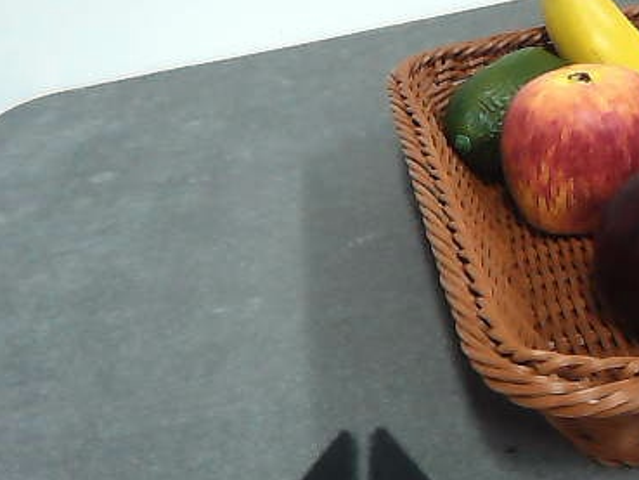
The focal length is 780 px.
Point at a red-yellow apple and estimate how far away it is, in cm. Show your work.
Location: (584, 123)
Opposite edges: (582, 64), (582, 233)
Size in pixels = 233 - 64 = 169 px
True size ≈ 7.1 cm
Depth = focal length × true size / size in pixels = 780 × 7.1 / 169 = 32.8 cm
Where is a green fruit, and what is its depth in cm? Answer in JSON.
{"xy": [480, 99], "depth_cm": 38.3}
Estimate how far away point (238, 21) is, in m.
0.694
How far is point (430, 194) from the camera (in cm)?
30.5
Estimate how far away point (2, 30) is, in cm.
67.6
